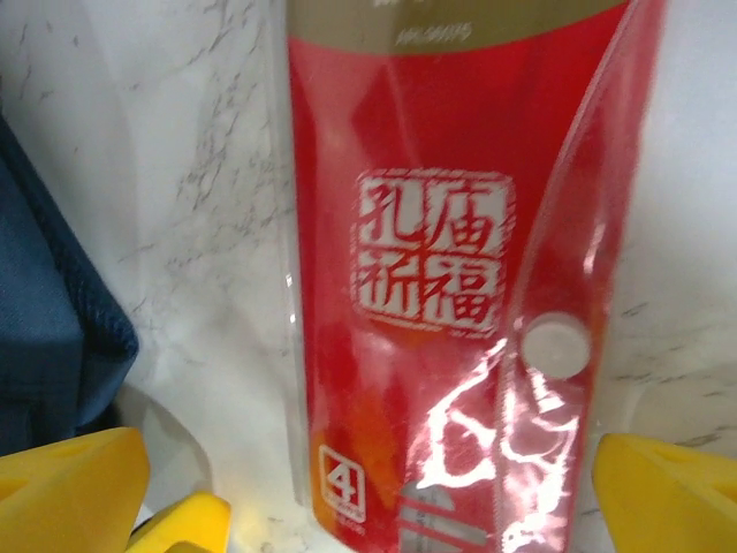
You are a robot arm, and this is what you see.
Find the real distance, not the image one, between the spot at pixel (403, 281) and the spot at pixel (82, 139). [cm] about 13.9cm
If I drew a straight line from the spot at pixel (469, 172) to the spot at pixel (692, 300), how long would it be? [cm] about 4.9cm
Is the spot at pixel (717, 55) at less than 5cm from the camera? no
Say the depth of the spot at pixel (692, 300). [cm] about 8.4cm
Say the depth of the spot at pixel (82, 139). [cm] about 16.6cm
